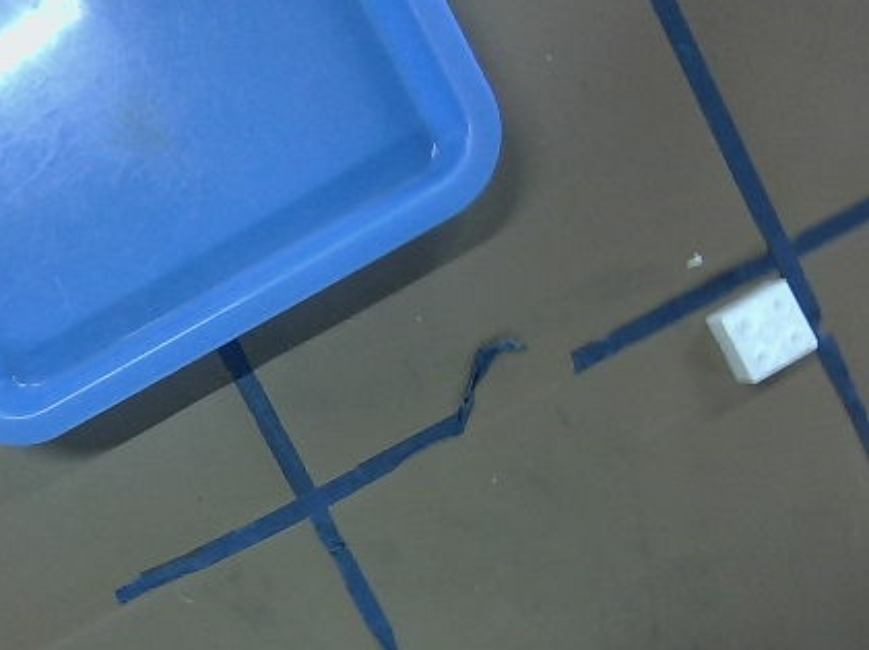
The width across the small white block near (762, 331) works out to 3.5 centimeters.
